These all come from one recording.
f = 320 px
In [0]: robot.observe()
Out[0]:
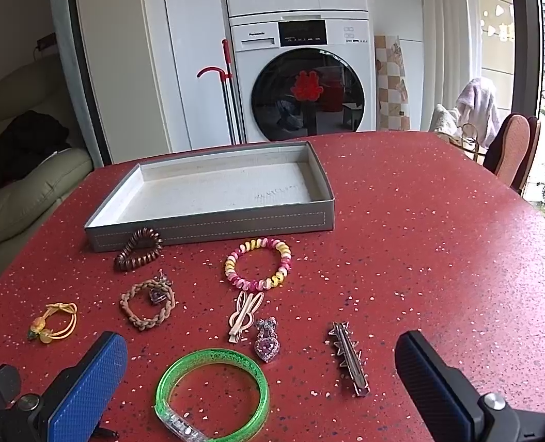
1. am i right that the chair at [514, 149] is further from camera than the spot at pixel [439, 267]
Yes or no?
yes
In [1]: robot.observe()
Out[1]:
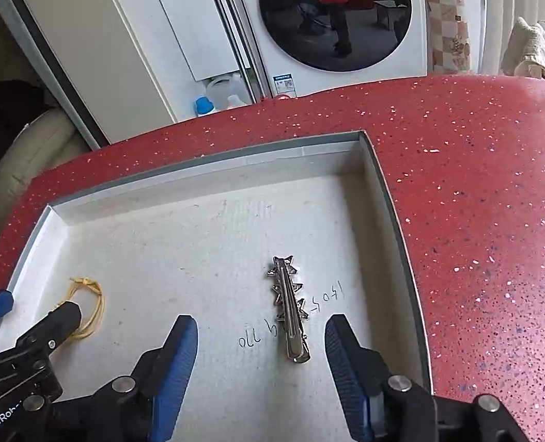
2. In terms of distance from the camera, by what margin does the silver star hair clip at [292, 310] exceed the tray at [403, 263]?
approx. 2.3 cm
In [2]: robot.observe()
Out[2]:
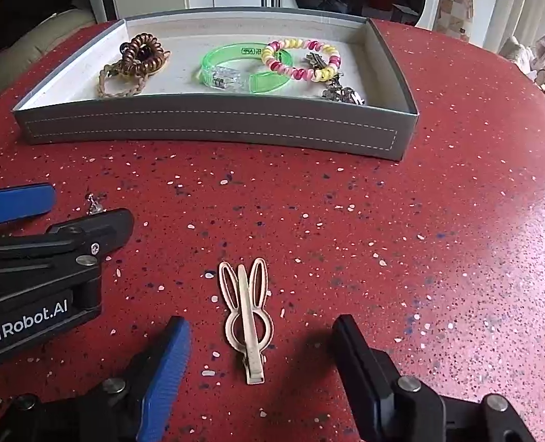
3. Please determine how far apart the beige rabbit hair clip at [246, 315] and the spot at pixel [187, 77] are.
approx. 21.2 cm
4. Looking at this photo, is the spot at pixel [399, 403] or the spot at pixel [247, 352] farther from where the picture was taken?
the spot at pixel [247, 352]
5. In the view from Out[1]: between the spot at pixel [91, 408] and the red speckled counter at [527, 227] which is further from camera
the red speckled counter at [527, 227]
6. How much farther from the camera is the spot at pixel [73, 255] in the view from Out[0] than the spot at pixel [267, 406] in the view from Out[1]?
21.7 cm
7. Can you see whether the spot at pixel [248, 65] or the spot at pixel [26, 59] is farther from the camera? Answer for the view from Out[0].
the spot at pixel [26, 59]
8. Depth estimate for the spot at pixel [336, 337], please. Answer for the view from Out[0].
approx. 22.3 cm
